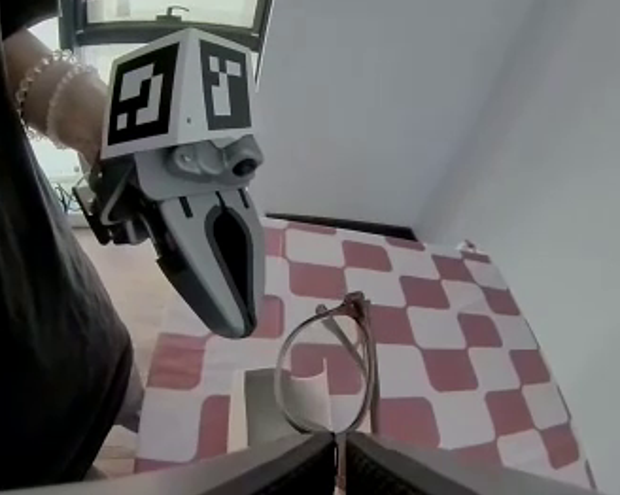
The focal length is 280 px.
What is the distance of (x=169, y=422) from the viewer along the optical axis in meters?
0.235

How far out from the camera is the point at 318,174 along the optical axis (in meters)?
1.430

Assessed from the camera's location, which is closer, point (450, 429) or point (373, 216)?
point (450, 429)

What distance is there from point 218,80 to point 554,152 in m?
1.216

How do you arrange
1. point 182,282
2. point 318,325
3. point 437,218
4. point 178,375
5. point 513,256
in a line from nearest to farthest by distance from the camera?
point 182,282
point 178,375
point 318,325
point 513,256
point 437,218

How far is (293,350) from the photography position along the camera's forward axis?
318 mm

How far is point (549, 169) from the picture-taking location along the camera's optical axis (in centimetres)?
87.4

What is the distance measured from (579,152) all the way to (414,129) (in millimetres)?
733

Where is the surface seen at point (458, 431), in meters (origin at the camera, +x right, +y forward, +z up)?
(0.178, 0.272, -0.221)

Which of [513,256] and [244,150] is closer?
[244,150]

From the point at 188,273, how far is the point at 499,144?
55.77 inches

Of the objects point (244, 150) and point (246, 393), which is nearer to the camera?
point (244, 150)

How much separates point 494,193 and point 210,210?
1326mm

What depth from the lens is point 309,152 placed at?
4.386 ft

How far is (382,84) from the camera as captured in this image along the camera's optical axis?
114.2 cm

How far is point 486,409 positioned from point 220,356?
1.147 ft

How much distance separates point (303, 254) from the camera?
441 mm

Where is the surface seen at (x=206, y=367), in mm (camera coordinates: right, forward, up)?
(-114, 284, -126)

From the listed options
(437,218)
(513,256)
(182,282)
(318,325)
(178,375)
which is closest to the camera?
(182,282)

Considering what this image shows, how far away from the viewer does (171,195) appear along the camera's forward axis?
0.545 ft

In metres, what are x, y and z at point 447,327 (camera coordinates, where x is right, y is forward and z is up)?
(0.208, 0.390, -0.119)

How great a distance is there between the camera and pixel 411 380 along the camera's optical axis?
315mm

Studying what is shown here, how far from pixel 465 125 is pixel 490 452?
57.99 inches
